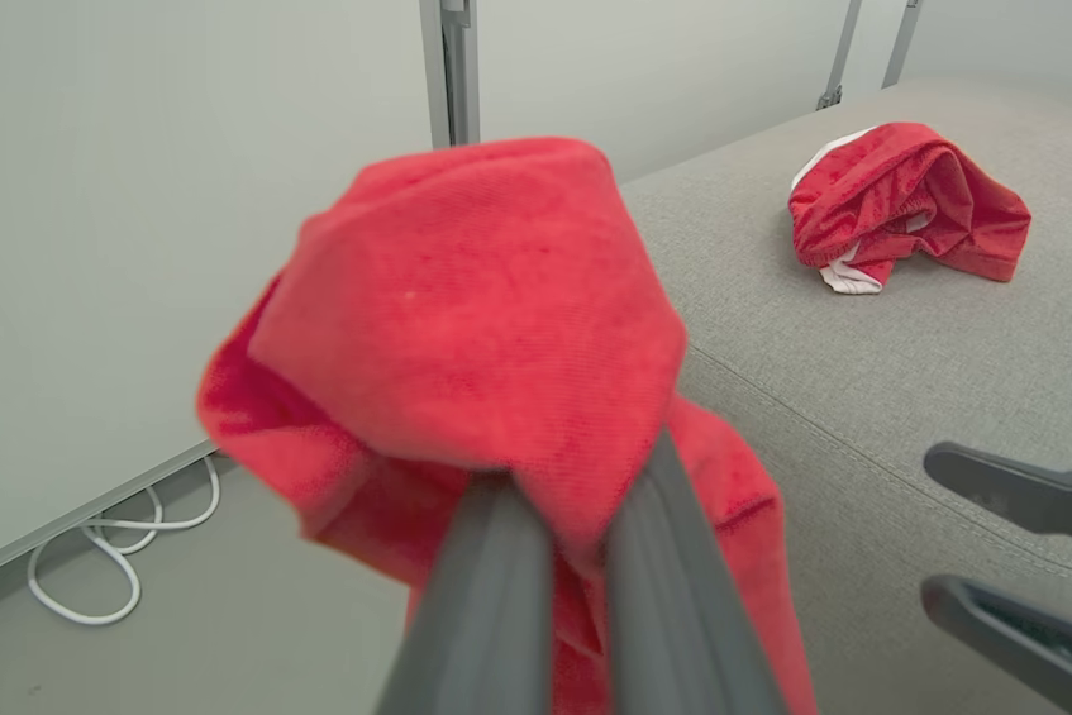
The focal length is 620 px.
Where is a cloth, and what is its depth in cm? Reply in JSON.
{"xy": [894, 199], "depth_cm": 44.0}
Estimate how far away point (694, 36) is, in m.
1.03
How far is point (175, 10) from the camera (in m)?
0.50
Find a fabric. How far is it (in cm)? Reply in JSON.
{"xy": [1063, 366], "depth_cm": 41.7}
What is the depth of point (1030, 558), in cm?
32.6
